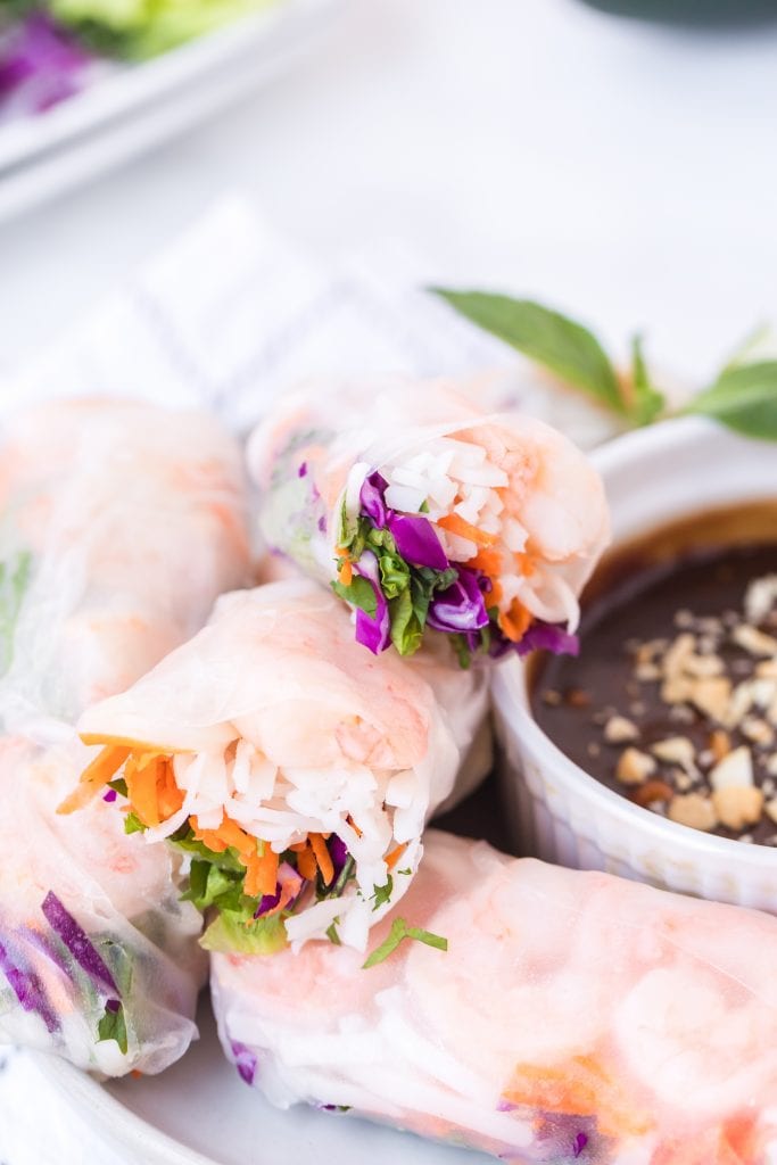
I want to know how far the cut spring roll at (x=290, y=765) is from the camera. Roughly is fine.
30 cm.

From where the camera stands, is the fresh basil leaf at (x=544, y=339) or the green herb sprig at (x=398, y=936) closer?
The green herb sprig.

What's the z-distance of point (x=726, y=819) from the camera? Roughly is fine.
35 cm.

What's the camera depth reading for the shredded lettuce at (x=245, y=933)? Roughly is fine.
32 cm.

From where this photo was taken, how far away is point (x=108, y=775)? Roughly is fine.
31 cm.

